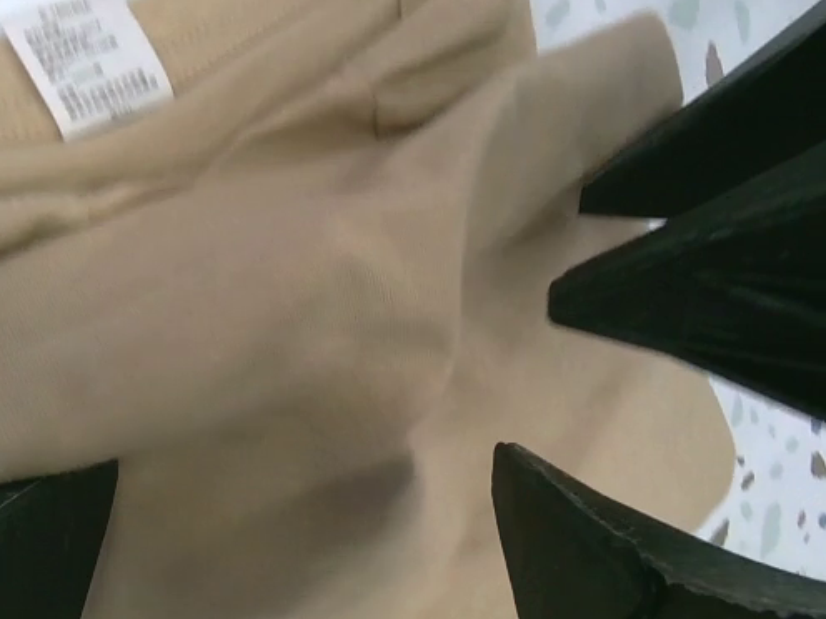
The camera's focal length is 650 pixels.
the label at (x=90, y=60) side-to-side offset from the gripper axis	Left: 5.3 cm.
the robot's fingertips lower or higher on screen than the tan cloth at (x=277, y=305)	Lower.
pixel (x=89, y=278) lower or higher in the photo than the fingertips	Higher.
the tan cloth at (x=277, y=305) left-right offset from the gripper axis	Left: 0.4 cm.
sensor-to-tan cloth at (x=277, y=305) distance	13.6 cm.
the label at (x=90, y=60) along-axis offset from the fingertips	8.1 cm.
